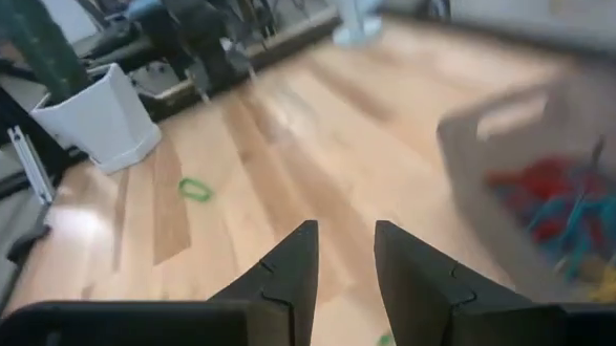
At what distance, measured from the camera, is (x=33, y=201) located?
1.995 feet

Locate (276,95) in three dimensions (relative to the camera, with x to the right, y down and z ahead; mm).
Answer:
(-55, -136, 603)

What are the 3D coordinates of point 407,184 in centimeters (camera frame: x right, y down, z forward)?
(10.1, 1.1, 34.1)

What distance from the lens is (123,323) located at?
3.6 centimetres

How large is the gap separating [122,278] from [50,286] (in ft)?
0.351

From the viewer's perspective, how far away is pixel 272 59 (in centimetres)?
72.6

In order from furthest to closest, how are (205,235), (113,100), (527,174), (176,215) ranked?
(113,100) > (176,215) > (205,235) > (527,174)

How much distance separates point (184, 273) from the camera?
0.353 m

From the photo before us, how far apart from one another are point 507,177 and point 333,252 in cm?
16.4

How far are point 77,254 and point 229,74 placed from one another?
42.4 cm

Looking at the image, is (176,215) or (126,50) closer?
(176,215)

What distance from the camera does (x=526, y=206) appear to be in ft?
0.880

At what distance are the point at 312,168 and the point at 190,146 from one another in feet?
0.837

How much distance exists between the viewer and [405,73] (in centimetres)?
51.1

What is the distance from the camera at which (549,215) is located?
0.252 metres

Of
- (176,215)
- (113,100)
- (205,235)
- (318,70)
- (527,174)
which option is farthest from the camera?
(318,70)

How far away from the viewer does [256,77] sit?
0.705 meters

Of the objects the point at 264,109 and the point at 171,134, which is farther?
the point at 171,134

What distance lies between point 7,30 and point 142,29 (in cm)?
73.3

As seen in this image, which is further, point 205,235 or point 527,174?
point 205,235

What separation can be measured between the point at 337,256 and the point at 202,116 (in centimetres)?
44.6

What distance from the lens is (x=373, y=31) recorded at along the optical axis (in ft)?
2.161

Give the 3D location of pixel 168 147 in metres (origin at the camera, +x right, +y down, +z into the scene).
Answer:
(-0.240, -0.044, 0.592)
